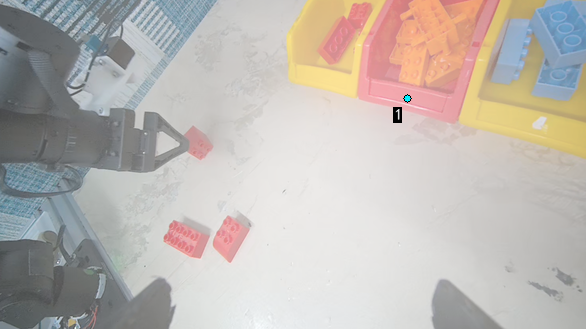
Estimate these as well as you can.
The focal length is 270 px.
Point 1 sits 31.8 cm from the camera.
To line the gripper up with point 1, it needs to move 13.0 cm to the right.
